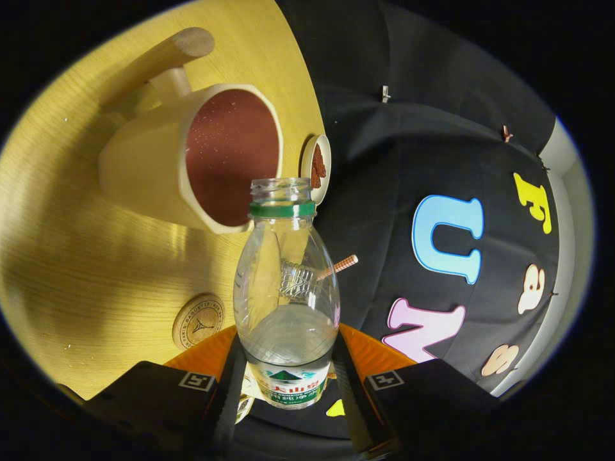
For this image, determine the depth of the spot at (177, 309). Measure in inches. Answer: 6.9in
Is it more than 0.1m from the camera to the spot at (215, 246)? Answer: yes
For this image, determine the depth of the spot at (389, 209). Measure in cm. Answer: 67.7cm
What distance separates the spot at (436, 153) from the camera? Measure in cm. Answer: 70.7cm
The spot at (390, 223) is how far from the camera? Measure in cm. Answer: 66.0cm
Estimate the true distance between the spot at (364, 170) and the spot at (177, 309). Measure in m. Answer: 0.763m
